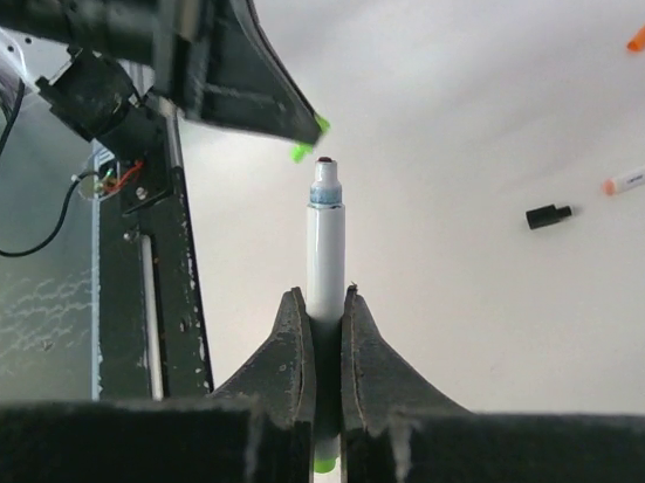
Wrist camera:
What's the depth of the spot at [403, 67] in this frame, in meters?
Maybe 0.559 m.
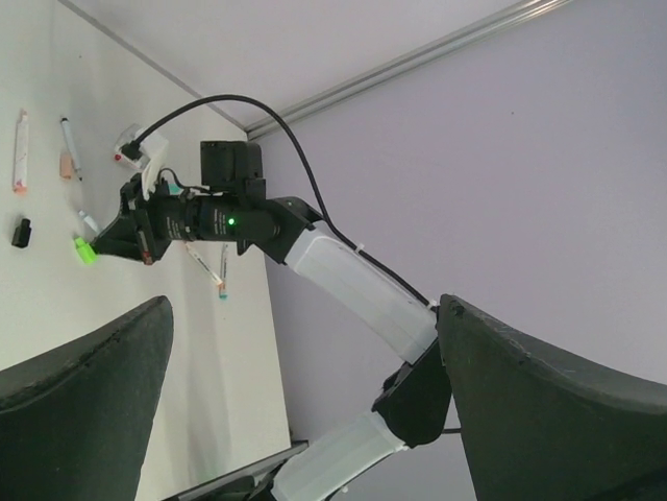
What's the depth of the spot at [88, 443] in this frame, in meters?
Maybe 0.090 m.
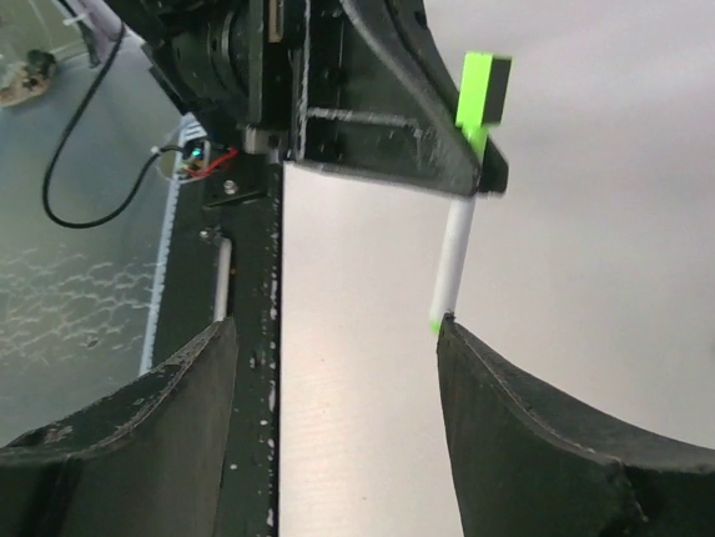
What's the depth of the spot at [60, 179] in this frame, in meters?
Maybe 0.657 m.
